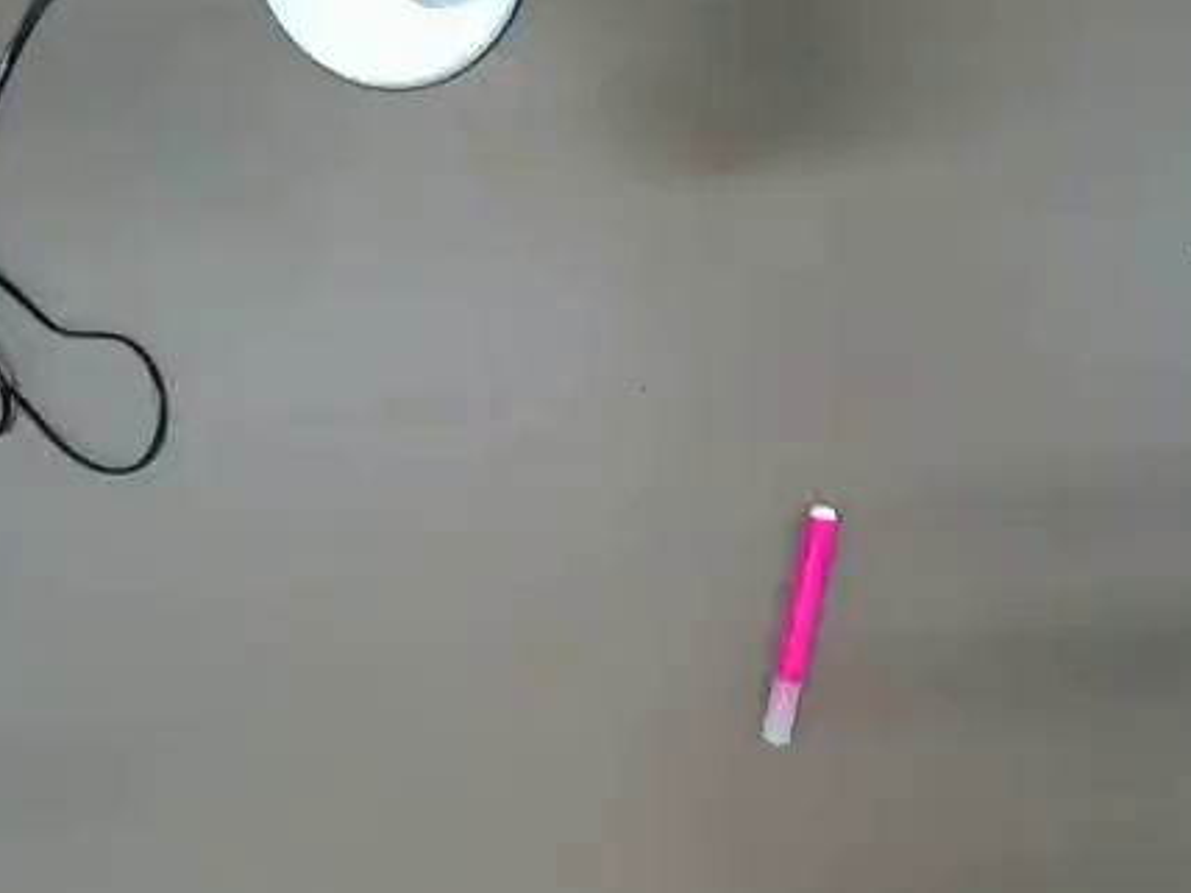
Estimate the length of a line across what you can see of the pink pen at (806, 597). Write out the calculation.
True size: about 13.5 cm
Edge pixels: (776, 745), (826, 505)
Size in pixels = sqrt((826 - 776)^2 + (745 - 505)^2) = 245 px
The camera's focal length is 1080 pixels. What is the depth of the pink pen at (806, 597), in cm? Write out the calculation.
Distance from the camera = focal length * true size / size in pixels = 1080 * 13.5 / 245 = 59.5 cm
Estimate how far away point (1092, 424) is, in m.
0.571
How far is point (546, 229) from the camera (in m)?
0.567
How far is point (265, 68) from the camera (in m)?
0.560
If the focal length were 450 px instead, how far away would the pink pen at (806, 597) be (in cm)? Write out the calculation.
Distance from the camera = focal length * true size / size in pixels = 450 * 13.5 / 245 = 24.8 cm
